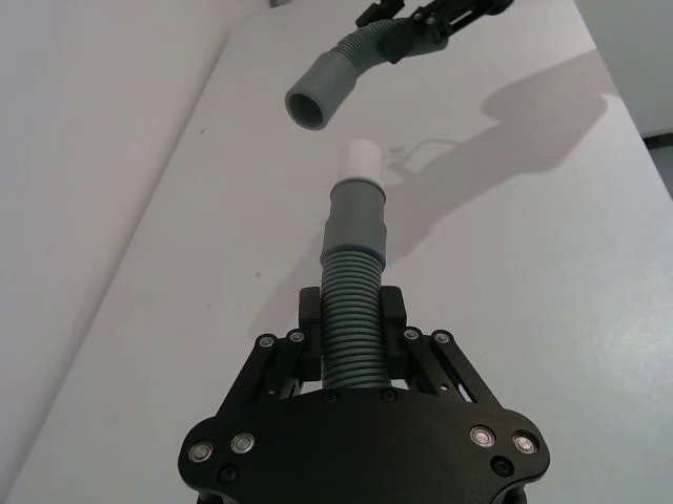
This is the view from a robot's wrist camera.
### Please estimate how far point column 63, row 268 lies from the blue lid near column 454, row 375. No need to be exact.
I can't find the blue lid in this picture.

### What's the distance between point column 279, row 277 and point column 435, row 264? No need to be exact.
12 centimeters

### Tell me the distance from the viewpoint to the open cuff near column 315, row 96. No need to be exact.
20 centimeters

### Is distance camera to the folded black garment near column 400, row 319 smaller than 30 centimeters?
I can't answer that: there isn't a folded black garment in the photo.

